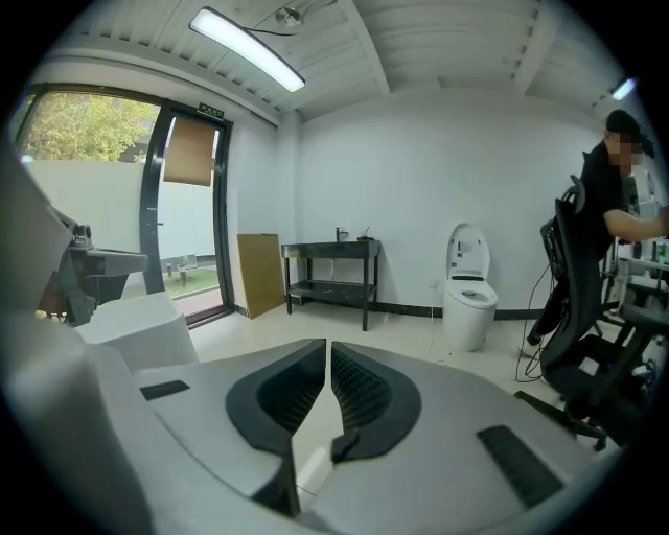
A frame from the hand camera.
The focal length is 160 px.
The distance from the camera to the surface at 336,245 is 1.4 m.
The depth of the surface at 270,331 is 1.5 m.
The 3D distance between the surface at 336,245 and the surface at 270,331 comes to 1.1 m.
